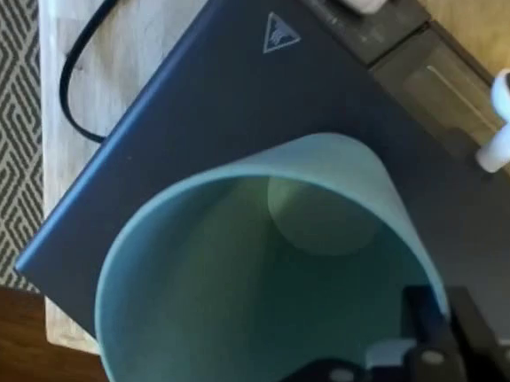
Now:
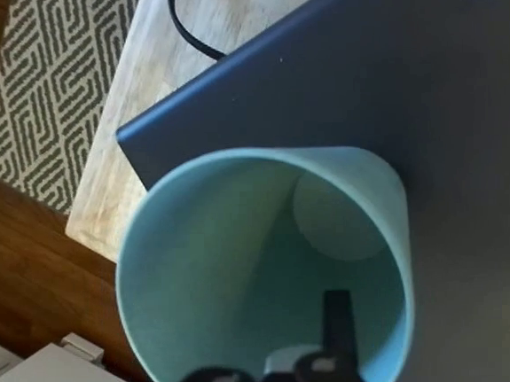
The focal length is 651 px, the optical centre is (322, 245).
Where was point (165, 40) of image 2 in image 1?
[75, 140]
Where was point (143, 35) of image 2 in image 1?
[55, 141]
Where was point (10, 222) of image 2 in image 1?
[34, 324]
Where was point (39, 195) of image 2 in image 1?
hidden
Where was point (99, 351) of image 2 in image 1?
out of view
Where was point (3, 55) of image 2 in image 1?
out of view
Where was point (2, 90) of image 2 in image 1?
out of view
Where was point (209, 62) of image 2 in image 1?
hidden
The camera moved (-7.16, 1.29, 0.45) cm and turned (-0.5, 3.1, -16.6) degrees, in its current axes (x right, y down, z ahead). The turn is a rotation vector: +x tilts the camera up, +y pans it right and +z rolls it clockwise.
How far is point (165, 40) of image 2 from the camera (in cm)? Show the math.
Match in image 1: (75, 140)
Lens distortion: small
Without the rotation = (75, 140) rotated by (0.5, -3.1, 16.6) degrees = (76, 59)
Parallax in x = 76 − 165 = -89 px
Pixels from centre = 76 − 322 = -246 px
Depth = (focal length × move right − pixels from centre × move ahead) / parallax = (651 × (-7.16) − (-246) × 0.45) / (-89) = (-4661.16 − (-110.7)) / (-89) = -4550.46 / (-89) = 51.1 cm
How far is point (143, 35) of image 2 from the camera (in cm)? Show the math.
Match in image 1: (55, 141)
Lens distortion: small
Without the rotation = (55, 141) rotated by (0.5, -3.1, 16.6) degrees = (56, 54)
Parallax in x = 56 − 143 = -87 px
Pixels from centre = 56 − 322 = -266 px
Depth = (focal length × move right − pixels from centre × move ahead) / parallax = (651 × (-7.16) − (-266) × 0.45) / (-87) = (-4661.16 − (-119.7)) / (-87) = -4541.46 / (-87) = 52.2 cm
